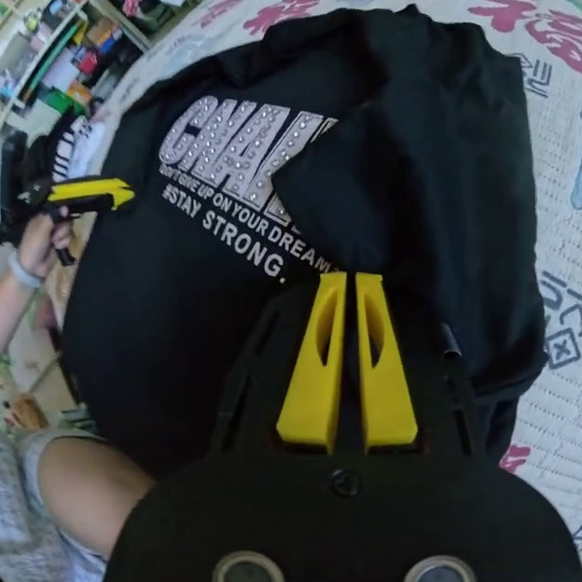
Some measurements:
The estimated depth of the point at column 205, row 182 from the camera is 263 millimeters.
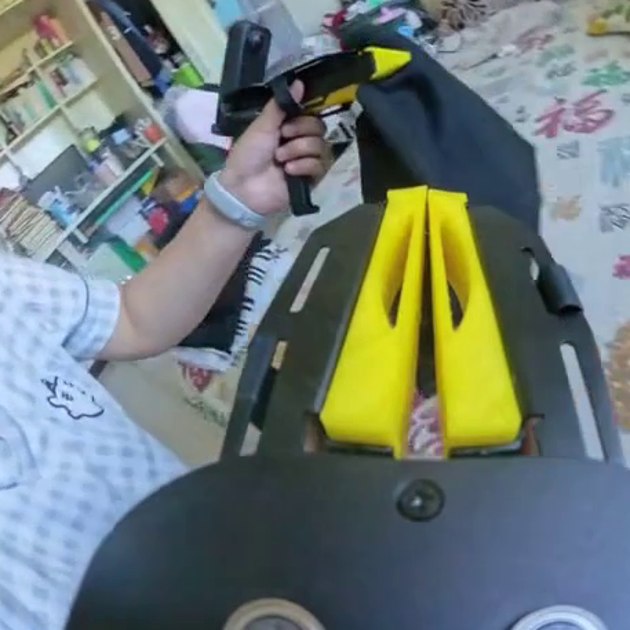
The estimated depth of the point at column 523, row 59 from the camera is 1041 millimeters.
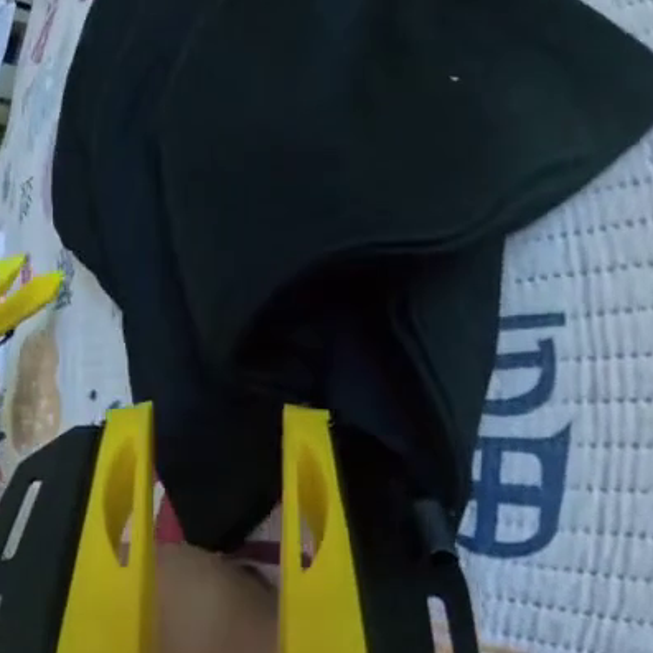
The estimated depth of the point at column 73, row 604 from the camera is 55 millimeters.
